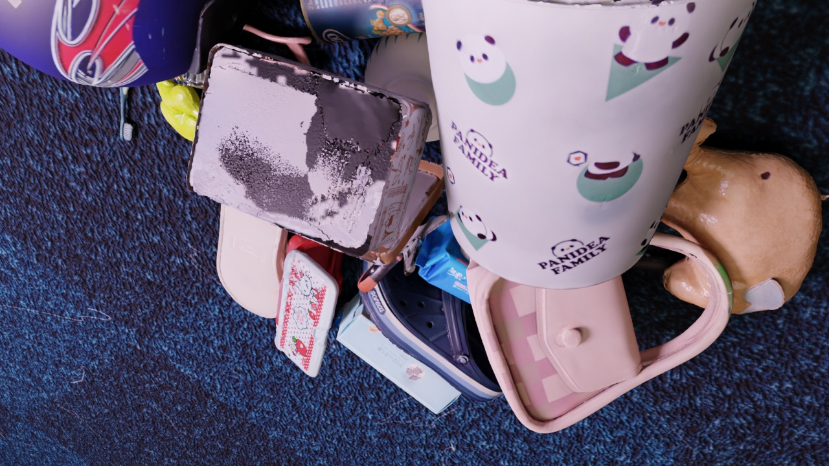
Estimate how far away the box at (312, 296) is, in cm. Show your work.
Opposite edges: (323, 245), (294, 363)
Real span parallel to the image plane ≈ 15.6 cm
Apparent span = √((323 - 294)² + (363 - 245)²) = 122 px
Focal length ≈ 590 px
Depth = focal length · real span / apparent span = 590 · 15.6 / 122 = 75.4 cm
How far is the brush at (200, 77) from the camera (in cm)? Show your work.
Opposite edges: (172, 80), (305, 51)
Real span parallel to the image plane ≈ 13.8 cm
Apparent span = √((305 - 172)² + (80 - 51)²) = 136 px
Depth = focal length · real span / apparent span = 590 · 13.8 / 136 = 59.9 cm
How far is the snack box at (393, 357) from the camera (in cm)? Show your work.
Opposite edges: (342, 311), (445, 409)
Real span parallel to the image plane ≈ 18.3 cm
Apparent span = √((445 - 342)² + (409 - 311)²) = 142 px
Depth = focal length · real span / apparent span = 590 · 18.3 / 142 = 76.0 cm
